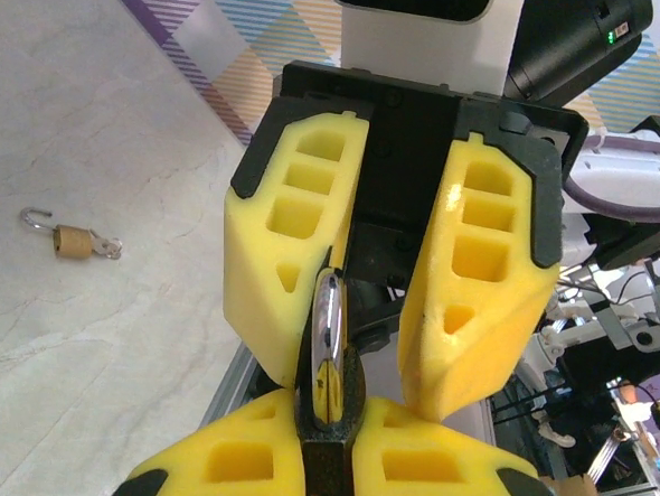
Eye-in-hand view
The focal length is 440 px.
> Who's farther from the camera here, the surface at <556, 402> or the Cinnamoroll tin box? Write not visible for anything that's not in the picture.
not visible
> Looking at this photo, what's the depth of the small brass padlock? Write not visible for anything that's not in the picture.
0.341 metres
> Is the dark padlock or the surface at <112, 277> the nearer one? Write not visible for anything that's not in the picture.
the dark padlock
